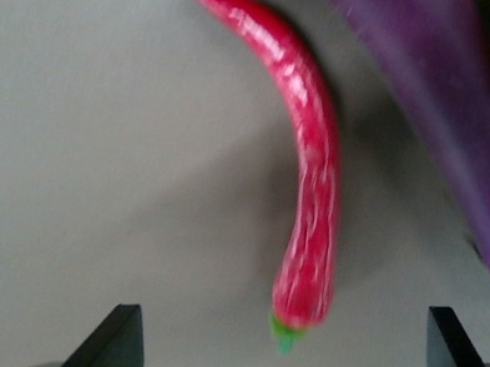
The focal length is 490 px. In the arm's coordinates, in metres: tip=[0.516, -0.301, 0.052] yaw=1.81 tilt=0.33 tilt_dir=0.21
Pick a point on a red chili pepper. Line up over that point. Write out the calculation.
Red chili pepper: pixel (303, 283)
Where the gripper would land: (292, 243)
Gap right in the image ≈ 0.004 m
Gap up in the image ≈ -0.018 m
Image right, in the arm's axes = (cos(yaw), sin(yaw)) = (cos(1.81), sin(1.81)) = (-0.237, 0.972)
Image up, in the arm's axes = (-sin(yaw), cos(yaw)) = (-0.972, -0.237)
Move = gap right * image right + gap up * image up = 0.004 * (-0.237, 0.972) + (-0.018) * (-0.972, -0.237) = (0.017, 0.008) m
New position = tip + move = (0.516, -0.301) + (0.017, 0.008) = (0.533, -0.293) m
Distance to move = sqrt(0.017^2 + 0.008^2) = 0.019 m
Lined up before the move (within 0.02 m)? 0.019 < 0.02, so yes
